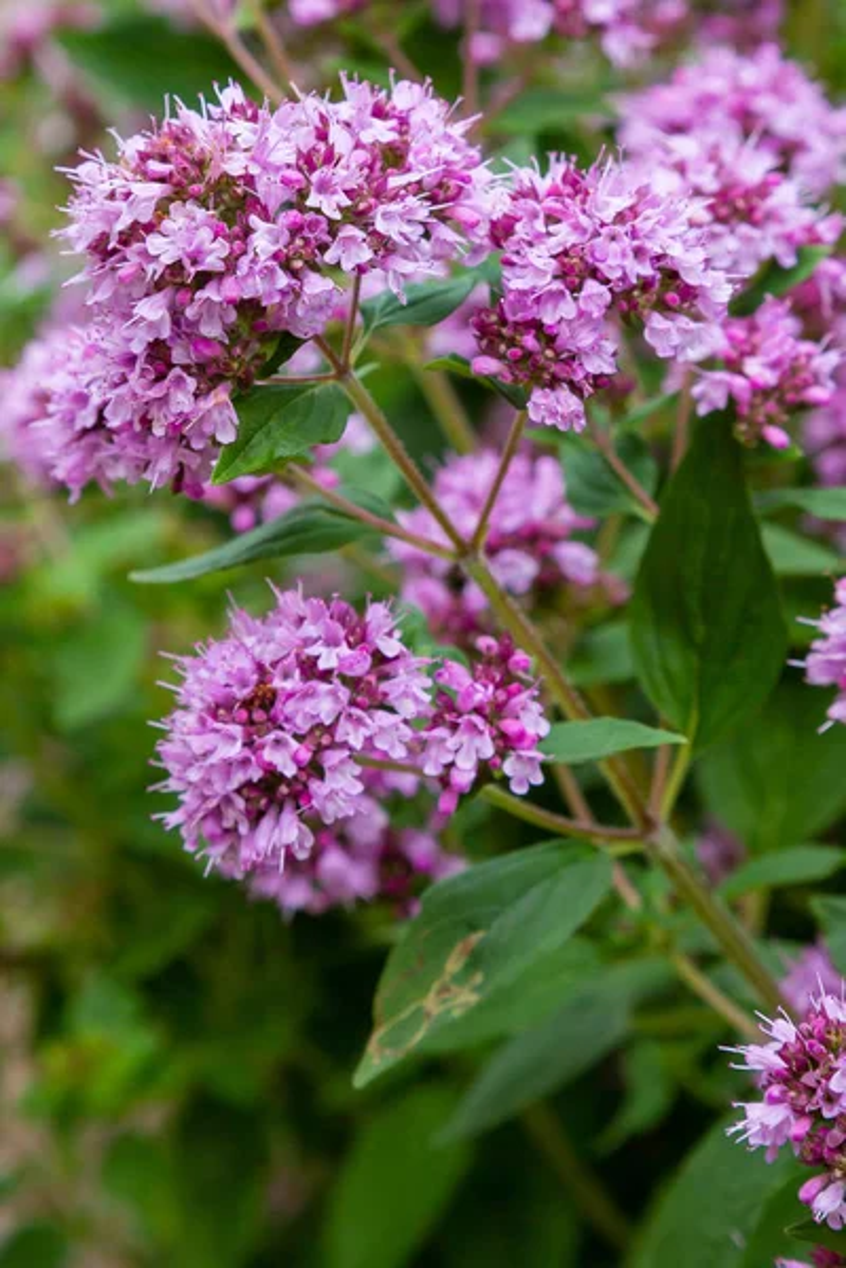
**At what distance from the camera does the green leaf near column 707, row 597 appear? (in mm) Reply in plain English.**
Roughly 230mm.

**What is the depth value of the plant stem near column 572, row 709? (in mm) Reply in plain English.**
The plant stem near column 572, row 709 sits about 221mm away.

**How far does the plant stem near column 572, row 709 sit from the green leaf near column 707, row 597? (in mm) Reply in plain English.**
It's about 20mm.

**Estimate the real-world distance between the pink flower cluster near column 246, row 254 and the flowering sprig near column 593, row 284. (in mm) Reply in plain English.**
I'd say 31mm.

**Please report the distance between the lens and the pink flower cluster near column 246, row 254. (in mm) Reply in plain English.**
195mm, roughly.

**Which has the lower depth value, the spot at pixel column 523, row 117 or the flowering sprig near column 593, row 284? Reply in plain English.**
The flowering sprig near column 593, row 284 sits closer.

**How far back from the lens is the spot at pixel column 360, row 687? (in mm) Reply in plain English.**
It's about 205mm away.

